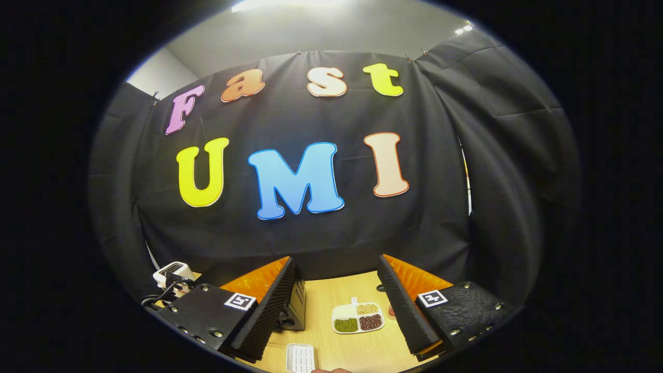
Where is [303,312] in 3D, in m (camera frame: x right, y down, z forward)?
(-0.091, 0.434, 0.379)

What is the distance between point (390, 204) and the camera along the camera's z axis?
0.637 m

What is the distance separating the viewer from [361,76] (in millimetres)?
631

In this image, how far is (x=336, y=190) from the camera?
2.025ft

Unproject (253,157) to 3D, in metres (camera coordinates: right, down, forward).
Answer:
(-0.304, -0.143, 0.578)

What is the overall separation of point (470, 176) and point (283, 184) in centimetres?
80.2

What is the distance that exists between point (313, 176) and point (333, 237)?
0.273 meters

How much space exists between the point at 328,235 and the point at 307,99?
63.6cm

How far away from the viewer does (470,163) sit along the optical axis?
54.1 centimetres

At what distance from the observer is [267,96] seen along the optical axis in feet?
1.889

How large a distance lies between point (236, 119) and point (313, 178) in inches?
17.71

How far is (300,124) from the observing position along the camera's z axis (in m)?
0.599

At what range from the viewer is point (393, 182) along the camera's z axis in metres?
0.635

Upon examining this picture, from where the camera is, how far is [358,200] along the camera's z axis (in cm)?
62.6

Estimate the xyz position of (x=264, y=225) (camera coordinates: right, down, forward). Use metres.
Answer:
(-0.259, 0.153, 0.587)

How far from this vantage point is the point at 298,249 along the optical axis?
1.970ft

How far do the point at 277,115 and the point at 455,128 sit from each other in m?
0.808

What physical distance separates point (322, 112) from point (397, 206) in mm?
533
